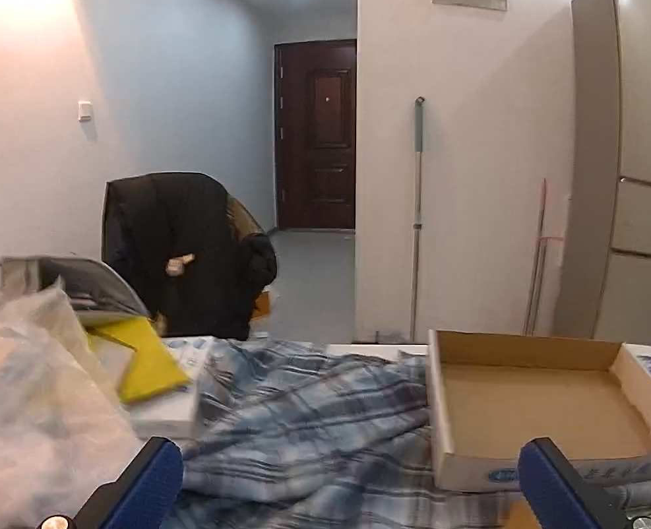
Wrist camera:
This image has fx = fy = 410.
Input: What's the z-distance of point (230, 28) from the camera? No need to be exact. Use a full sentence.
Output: The z-distance from the camera to point (230, 28) is 302 centimetres.
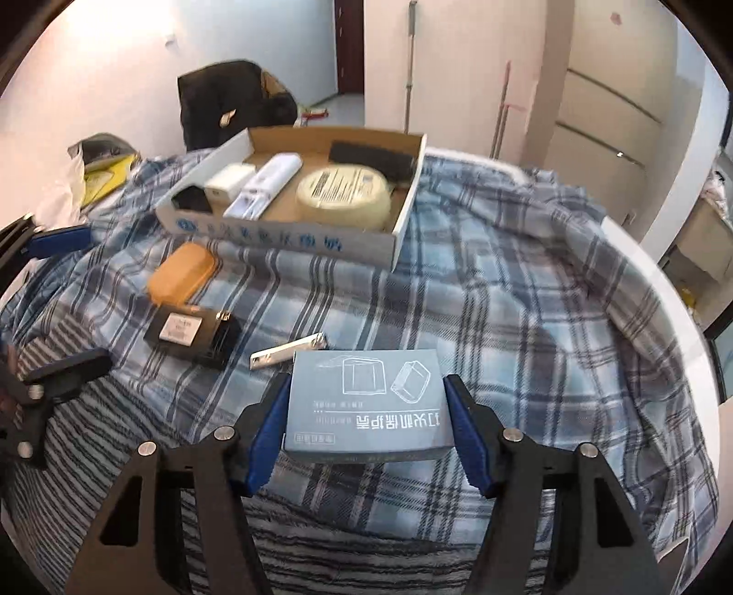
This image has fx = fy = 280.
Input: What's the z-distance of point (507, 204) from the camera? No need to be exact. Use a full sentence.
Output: The z-distance from the camera to point (507, 204) is 23 centimetres.
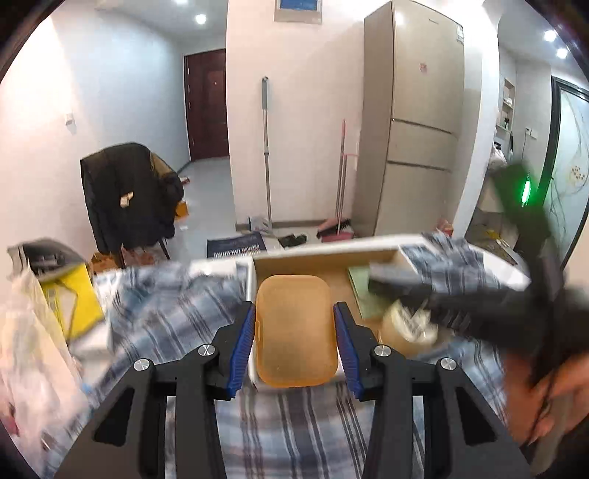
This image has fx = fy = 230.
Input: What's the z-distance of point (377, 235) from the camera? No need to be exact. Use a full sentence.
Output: The z-distance from the camera to point (377, 235) is 141 centimetres.
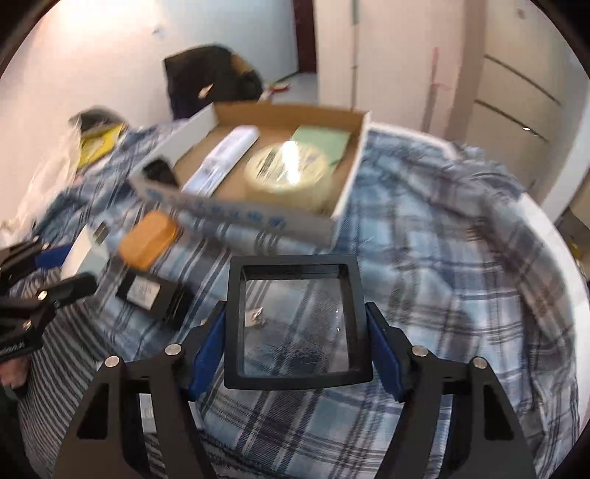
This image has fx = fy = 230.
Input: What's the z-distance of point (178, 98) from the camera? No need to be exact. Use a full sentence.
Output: The z-distance from the camera to point (178, 98) is 108 centimetres.
